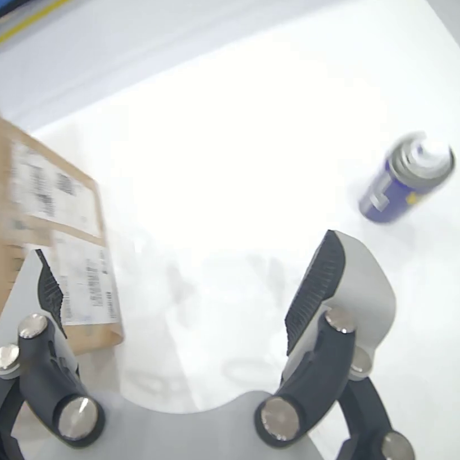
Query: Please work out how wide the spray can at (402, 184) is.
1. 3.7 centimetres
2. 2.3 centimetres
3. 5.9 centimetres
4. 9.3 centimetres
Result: 1
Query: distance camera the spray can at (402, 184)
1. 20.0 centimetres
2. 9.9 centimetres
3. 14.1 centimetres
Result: 1
